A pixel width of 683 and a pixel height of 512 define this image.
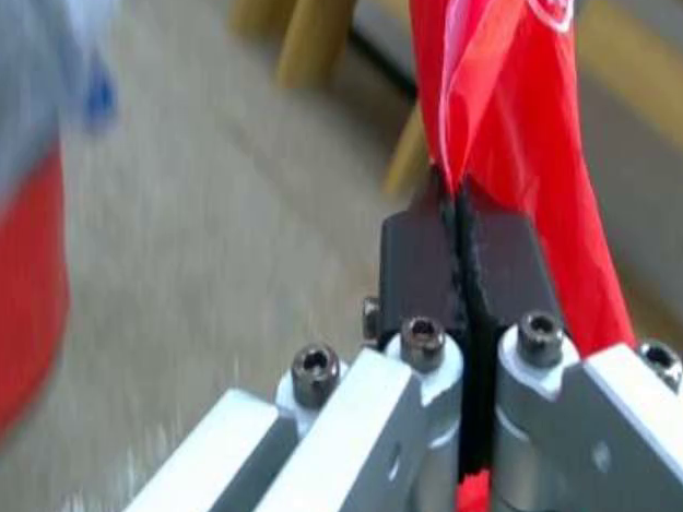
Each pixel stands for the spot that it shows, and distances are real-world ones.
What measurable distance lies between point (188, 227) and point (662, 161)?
1.179m

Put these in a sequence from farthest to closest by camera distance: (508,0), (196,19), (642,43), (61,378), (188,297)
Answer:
(196,19) > (642,43) > (188,297) > (61,378) > (508,0)

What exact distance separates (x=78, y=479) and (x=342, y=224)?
577 mm

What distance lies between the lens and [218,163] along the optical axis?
3.156 ft

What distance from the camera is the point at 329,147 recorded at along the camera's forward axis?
3.895ft

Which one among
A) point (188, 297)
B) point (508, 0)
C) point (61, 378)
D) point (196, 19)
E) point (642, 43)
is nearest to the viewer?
point (508, 0)

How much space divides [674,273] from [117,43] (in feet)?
4.582

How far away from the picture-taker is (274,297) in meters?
0.816

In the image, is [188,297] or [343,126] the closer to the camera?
[188,297]

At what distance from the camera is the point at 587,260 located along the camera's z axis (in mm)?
130

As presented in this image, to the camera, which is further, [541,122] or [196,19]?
[196,19]

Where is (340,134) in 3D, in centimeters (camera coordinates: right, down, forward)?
(0.1, -21.5, 125.2)

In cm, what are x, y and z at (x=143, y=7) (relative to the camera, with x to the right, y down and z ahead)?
(-43.2, -41.5, 120.4)

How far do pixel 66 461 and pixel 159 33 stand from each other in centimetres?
80.0

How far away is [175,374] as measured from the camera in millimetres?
657

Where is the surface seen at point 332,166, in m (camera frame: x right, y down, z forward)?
(-0.015, -0.145, 1.146)

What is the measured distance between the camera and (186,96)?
1.054 metres

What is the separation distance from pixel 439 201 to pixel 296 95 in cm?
119.1

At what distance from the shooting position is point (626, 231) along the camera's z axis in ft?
4.559

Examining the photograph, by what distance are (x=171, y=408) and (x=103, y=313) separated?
0.409ft

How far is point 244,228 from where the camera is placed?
0.883 m

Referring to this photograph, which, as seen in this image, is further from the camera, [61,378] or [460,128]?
[61,378]

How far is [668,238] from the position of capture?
1.339 meters
